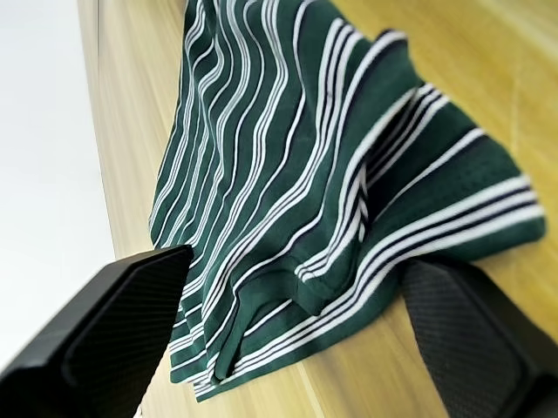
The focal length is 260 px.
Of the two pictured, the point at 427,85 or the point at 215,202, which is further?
the point at 215,202

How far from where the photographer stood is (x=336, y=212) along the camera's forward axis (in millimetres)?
110

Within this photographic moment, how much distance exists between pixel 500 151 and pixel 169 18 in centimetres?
33.0

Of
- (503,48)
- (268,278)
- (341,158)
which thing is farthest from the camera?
(268,278)

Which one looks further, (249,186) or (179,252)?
(249,186)

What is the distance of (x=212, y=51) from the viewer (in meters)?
0.20

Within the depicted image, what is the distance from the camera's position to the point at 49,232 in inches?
23.49

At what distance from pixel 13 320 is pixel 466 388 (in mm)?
741

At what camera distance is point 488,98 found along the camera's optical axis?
0.07 metres

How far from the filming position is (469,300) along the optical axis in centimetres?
5.9

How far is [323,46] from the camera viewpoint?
0.10 metres

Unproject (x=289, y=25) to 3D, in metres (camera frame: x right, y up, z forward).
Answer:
(0.002, 0.087, 0.115)

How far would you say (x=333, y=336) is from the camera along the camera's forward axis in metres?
0.12

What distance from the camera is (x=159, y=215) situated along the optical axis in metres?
0.32

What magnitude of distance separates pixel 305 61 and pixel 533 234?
10.2 cm

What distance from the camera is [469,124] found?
0.253 ft

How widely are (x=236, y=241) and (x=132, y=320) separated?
0.11 m

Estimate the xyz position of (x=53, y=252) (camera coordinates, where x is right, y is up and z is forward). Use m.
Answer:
(-0.517, -0.061, 0.589)

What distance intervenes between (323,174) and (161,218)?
0.839 ft

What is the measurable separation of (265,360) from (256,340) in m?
0.01

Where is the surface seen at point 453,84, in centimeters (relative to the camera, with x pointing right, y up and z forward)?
(5.2, 4.3, 8.1)

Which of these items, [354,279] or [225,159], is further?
[225,159]

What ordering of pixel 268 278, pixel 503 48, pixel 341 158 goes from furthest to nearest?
pixel 268 278 → pixel 341 158 → pixel 503 48
